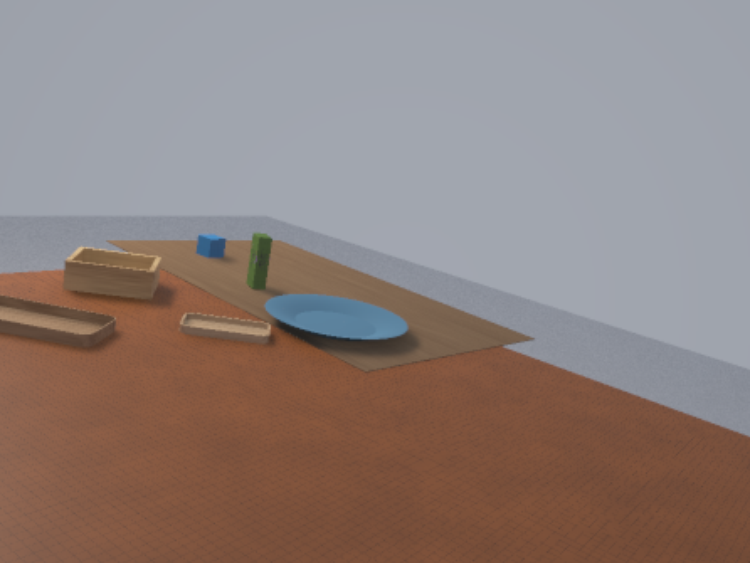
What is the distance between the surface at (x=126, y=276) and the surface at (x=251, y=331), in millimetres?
around 198 mm

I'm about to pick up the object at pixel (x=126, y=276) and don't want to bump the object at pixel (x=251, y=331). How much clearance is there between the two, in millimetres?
around 92 mm

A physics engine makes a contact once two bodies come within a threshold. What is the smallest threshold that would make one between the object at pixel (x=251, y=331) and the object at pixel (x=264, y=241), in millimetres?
around 192 mm

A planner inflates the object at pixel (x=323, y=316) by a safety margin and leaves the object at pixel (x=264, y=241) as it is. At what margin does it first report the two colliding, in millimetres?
around 78 mm

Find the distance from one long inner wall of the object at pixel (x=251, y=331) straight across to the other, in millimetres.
around 52 mm

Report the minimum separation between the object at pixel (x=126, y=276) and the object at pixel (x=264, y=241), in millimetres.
around 138 mm

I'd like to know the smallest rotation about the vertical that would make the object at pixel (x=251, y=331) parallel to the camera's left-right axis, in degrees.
around 6°

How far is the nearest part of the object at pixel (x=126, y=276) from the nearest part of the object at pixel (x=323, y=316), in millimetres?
around 154 mm

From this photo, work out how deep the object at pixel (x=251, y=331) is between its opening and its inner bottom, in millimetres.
around 8 mm

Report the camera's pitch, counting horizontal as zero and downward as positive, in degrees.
around 13°

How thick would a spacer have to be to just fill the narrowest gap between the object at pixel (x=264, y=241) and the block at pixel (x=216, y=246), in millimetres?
around 160 mm

